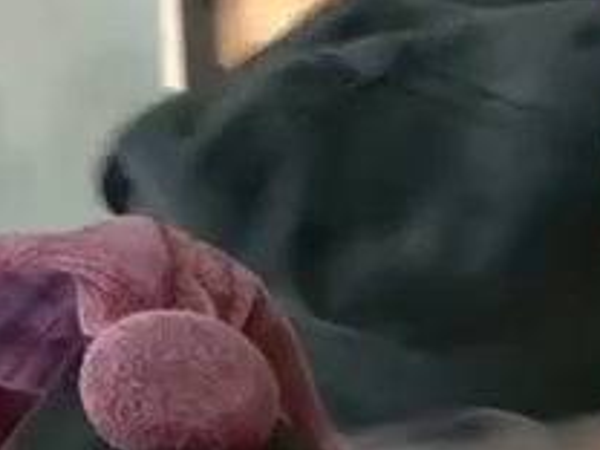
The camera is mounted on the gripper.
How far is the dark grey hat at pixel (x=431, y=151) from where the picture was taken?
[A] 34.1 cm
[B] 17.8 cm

A

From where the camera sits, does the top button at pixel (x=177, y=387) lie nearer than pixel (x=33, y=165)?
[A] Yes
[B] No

A

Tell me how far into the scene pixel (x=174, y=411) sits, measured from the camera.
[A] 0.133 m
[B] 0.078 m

B

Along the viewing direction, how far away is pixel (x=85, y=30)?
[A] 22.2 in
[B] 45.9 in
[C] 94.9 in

C

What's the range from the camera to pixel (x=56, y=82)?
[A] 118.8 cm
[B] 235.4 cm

B

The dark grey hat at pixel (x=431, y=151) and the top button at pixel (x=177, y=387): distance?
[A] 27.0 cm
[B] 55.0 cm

A

